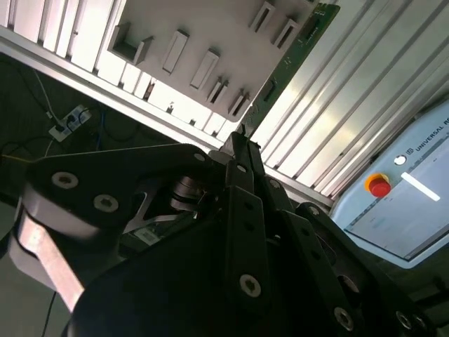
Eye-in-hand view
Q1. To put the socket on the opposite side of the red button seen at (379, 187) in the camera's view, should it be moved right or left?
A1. Right

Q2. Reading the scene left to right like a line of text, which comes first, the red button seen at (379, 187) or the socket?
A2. The socket

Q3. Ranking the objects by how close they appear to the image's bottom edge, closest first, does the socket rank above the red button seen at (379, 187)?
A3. No

